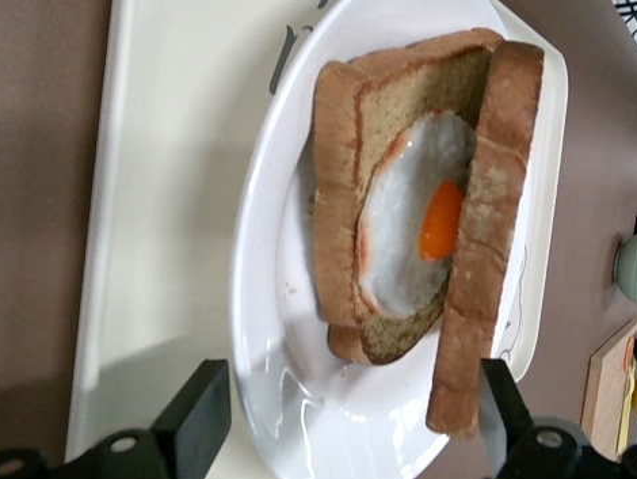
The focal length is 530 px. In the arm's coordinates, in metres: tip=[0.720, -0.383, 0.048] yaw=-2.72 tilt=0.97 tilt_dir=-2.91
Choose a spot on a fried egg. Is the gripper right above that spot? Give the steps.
Fried egg: pixel (418, 208)
Going straight down, the gripper lands at: (284, 348)
Gap right in the picture ≈ 0.053 m
Gap up in the picture ≈ 0.040 m
Picture right, in the arm's axes = (cos(yaw), sin(yaw)) = (cos(-2.72), sin(-2.72)) = (-0.912, -0.409)
Picture up, in the arm's axes = (-sin(yaw), cos(yaw)) = (0.409, -0.912)
Move = gap right × picture right + gap up × picture up = 0.053 × (-0.912, -0.409) + 0.040 × (0.409, -0.912) = (-0.032, -0.058) m
Target = tip + move = (0.720, -0.383) + (-0.032, -0.058) = (0.688, -0.441) m
Distance to move = √((-0.032)² + (-0.058)²) = 0.066 m
Lined up (within 0.02 m)? 0.066 ≥ 0.02, so no
